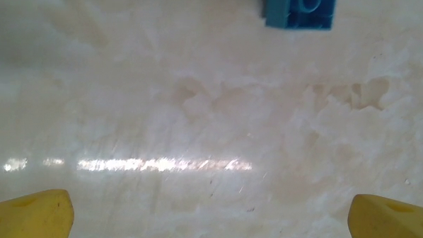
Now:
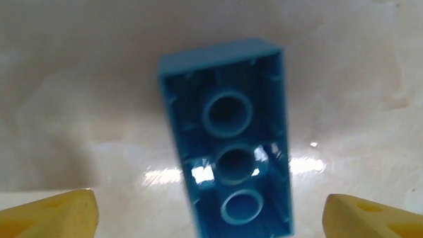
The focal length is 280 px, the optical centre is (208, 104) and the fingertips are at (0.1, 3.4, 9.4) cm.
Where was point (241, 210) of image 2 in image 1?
[307, 4]
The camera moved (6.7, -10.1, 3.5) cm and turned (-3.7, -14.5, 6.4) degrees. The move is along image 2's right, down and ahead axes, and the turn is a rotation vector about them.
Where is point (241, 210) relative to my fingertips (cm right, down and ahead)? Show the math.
Match in image 1: (307, 4)
Lens distortion: small
With the camera's turn undone = (307, 4) rotated by (3.7, 14.5, -6.4) degrees = (385, -49)
Parallax in y = -49 - 210 = -259 px
Pixels from centre = -49 - 104 = -153 px
Depth = (focal length * move down - pixels from centre * move ahead) / parallax = (280 * (-10.1) - (-153) * 3.5) / (-259) = (-2828 - (-535.5)) / (-259) = -2292.5 / (-259) = 8.9 cm
Right of the camera = (x - centre x) * depth / focal length = (241 - 208) * 8.9 / 280 = 1.0 cm
Down from the camera = (y - centre y) * depth / focal length = (210 - 104) * 8.9 / 280 = 3.4 cm
Offset = (right, down, depth) - fingertips = (1.0, 3.4, 8.9) - (0.1, 3.4, 9.4) = (0.9, 0.0, -0.5) cm
Would closing now pinch that exact spot? yes
